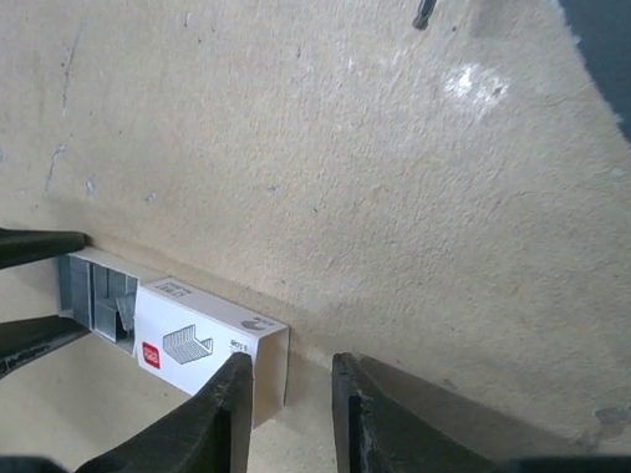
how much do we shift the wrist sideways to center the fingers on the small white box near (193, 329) Left: 3.1 cm
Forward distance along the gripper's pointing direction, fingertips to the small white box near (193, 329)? 1.8 cm
